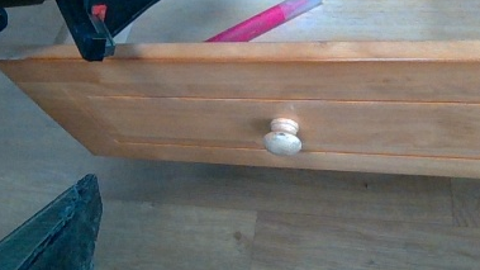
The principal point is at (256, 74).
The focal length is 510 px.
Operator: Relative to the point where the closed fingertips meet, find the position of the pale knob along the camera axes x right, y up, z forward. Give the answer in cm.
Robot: [0.9, -1.9, 21.4]
